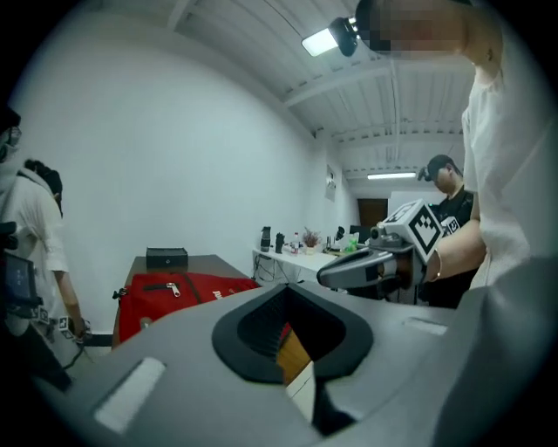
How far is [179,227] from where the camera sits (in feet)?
2.645

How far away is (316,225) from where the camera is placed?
1995 mm

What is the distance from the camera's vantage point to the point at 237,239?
3.876 ft

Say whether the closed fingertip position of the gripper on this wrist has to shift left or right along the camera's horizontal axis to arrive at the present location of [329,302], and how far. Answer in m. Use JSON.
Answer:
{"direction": "right", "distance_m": 0.022}

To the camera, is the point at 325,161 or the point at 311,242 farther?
the point at 325,161

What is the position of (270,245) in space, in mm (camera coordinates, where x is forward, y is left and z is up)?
(1468, 118, -259)

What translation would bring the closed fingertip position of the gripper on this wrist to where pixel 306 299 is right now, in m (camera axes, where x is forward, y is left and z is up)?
(-0.030, -0.009, 0.002)

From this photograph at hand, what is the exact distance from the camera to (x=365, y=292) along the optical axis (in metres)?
0.161

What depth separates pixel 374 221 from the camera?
4.157 m

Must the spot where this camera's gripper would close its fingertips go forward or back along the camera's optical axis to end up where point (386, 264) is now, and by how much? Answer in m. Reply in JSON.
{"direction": "forward", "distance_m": 0.027}

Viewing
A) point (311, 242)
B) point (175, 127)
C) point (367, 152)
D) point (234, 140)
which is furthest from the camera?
point (367, 152)

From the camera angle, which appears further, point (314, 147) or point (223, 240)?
point (314, 147)

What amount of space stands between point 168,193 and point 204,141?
1.616 feet

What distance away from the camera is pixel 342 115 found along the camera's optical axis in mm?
1691

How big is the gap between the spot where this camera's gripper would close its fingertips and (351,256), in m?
0.140

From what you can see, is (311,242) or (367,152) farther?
(367,152)

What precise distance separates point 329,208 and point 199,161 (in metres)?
1.995

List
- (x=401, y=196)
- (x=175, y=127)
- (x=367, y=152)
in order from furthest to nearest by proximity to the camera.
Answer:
(x=401, y=196)
(x=367, y=152)
(x=175, y=127)

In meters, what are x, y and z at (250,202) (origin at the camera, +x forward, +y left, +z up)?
(1.269, 0.301, 0.196)

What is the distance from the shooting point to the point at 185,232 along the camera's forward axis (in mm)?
840

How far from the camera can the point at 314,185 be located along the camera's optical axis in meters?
2.073

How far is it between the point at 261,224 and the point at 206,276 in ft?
3.388

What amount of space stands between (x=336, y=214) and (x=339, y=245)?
83.6 cm

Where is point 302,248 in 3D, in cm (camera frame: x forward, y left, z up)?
(134.4, -22.6, -26.6)

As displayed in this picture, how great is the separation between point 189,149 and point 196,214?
0.497 m

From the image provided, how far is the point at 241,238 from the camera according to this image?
1.210m

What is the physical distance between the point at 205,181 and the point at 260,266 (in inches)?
37.77
